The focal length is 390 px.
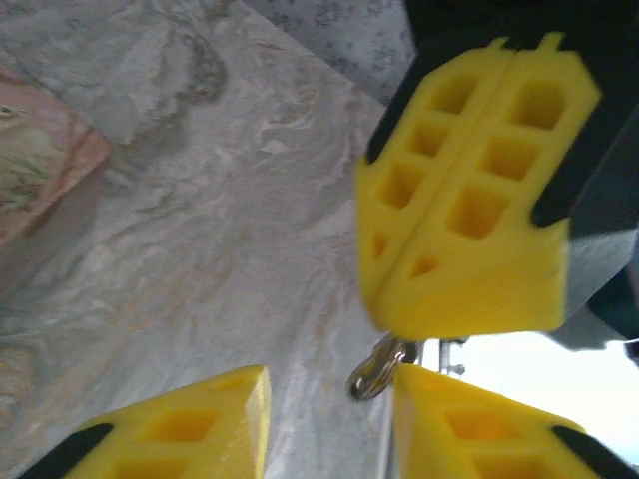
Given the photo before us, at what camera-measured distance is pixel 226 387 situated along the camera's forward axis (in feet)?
0.26

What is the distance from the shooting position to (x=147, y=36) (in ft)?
1.43

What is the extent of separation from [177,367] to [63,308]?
91mm

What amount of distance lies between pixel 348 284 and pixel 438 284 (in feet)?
1.16

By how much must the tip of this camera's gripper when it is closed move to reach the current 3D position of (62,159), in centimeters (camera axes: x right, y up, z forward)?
(-16.2, 8.5, 14.5)

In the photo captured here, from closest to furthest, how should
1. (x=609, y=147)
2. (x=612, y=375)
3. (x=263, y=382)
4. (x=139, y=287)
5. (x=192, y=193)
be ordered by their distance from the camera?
(x=609, y=147) → (x=263, y=382) → (x=139, y=287) → (x=192, y=193) → (x=612, y=375)

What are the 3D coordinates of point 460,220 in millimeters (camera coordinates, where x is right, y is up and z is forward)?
(28, 4, 82)

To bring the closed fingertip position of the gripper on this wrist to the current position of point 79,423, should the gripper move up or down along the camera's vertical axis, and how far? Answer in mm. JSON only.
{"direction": "down", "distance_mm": 85}

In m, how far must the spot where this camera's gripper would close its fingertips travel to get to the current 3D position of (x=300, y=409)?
0.27

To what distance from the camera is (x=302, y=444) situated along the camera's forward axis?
0.32 metres

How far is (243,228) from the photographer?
15.28 inches

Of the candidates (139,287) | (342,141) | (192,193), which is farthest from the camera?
(342,141)

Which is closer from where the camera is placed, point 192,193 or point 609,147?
point 609,147

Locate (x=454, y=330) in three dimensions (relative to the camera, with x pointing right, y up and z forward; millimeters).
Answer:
(28, -20, 85)

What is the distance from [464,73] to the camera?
8.8cm

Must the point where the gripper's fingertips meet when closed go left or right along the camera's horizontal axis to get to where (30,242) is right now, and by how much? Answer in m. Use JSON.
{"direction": "left", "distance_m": 0.175}

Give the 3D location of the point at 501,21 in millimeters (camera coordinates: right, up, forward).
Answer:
(41, 51, 90)

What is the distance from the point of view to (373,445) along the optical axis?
0.36m

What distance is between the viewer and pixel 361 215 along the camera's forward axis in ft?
0.30

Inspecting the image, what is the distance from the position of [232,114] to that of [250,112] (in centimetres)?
2.6

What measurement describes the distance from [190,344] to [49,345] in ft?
0.31

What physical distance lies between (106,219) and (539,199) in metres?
0.33

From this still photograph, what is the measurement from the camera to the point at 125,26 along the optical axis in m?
0.42

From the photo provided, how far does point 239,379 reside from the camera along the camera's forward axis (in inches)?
3.19

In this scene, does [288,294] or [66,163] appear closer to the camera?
[66,163]

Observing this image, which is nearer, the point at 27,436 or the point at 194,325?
the point at 27,436

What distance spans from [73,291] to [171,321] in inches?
2.86
